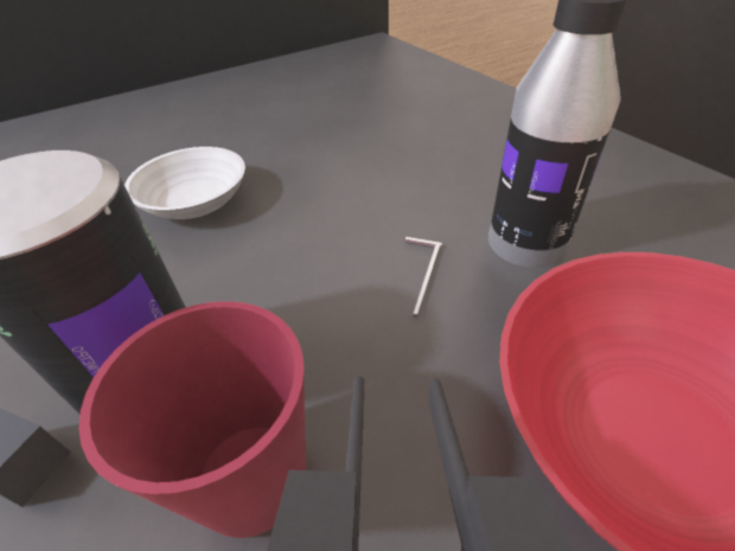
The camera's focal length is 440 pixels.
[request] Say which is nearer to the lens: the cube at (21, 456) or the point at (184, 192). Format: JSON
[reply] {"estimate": "cube at (21, 456)"}
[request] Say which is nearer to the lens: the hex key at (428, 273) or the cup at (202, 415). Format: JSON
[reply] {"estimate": "cup"}
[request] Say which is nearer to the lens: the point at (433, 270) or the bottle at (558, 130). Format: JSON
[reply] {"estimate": "bottle at (558, 130)"}
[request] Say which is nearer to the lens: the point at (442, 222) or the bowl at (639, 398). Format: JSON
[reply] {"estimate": "bowl at (639, 398)"}
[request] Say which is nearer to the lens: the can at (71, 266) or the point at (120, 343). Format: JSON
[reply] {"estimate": "can at (71, 266)"}
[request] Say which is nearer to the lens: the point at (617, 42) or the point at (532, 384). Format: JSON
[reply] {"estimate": "point at (532, 384)"}
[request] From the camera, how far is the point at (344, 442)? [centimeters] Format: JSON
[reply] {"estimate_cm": 21.0}
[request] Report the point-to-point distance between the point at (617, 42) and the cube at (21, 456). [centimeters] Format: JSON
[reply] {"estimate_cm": 135.3}
